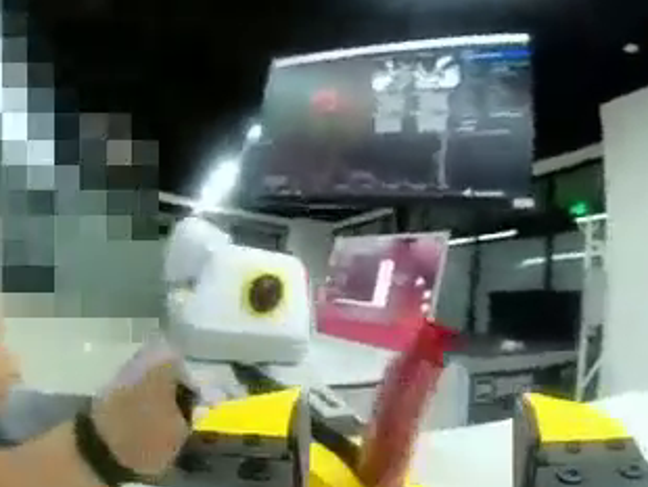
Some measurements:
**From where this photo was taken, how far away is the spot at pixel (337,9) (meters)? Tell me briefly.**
Approximately 2.374 meters.

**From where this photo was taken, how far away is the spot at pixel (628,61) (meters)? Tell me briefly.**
Approximately 2.158 meters.

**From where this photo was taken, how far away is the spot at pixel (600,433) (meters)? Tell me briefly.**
Approximately 0.075 meters.

